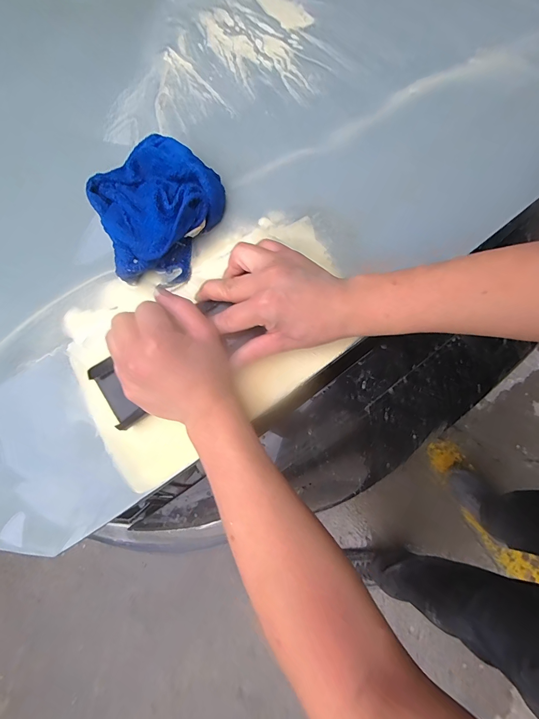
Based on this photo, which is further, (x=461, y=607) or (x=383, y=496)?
(x=383, y=496)

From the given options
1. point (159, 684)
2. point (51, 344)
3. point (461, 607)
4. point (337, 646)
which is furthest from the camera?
point (159, 684)

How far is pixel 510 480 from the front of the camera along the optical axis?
116.5 cm

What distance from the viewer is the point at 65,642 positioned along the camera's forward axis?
1.199m

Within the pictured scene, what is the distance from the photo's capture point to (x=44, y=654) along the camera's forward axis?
120.5 centimetres

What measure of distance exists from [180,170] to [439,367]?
0.409 meters

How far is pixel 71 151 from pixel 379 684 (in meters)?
0.591

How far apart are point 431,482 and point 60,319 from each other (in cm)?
121.1

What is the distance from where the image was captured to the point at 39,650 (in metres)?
1.206

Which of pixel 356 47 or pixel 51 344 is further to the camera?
pixel 356 47

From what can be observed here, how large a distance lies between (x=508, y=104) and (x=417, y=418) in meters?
0.408

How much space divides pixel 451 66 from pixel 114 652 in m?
1.690

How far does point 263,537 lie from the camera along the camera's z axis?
9.92 inches

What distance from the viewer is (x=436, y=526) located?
1.143 metres

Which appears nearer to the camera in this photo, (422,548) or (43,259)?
(43,259)

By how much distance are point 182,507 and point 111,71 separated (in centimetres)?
59.7

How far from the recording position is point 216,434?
0.295 meters

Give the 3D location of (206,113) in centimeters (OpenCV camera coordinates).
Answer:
(-7.8, -30.2, 42.0)

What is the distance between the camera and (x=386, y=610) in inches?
43.37

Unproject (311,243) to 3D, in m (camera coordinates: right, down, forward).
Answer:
(0.046, -0.126, 0.373)

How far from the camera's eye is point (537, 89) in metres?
0.411

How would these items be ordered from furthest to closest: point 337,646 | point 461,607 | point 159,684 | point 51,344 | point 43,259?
point 159,684, point 461,607, point 43,259, point 51,344, point 337,646

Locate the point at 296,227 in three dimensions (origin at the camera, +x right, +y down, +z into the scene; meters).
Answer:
(0.029, -0.144, 0.375)
